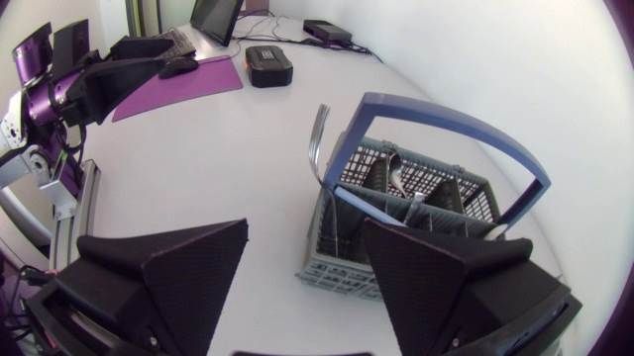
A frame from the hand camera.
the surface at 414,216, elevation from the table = 10.1 cm
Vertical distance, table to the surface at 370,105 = 20.3 cm
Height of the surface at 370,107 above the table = 20.2 cm
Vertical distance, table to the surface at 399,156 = 11.3 cm
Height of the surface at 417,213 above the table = 10.5 cm
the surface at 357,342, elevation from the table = 0.0 cm
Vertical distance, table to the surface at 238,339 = 0.0 cm
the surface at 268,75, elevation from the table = 3.5 cm
